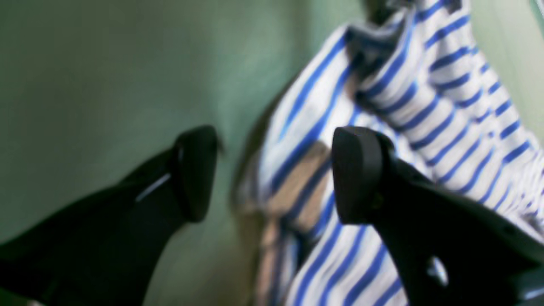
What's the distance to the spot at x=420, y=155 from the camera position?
Roughly 16.0 cm.
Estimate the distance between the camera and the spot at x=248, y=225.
Roughly 12.0 cm.
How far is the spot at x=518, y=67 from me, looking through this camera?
Roughly 23.5 cm.
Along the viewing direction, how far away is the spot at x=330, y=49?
Roughly 14.0 cm.
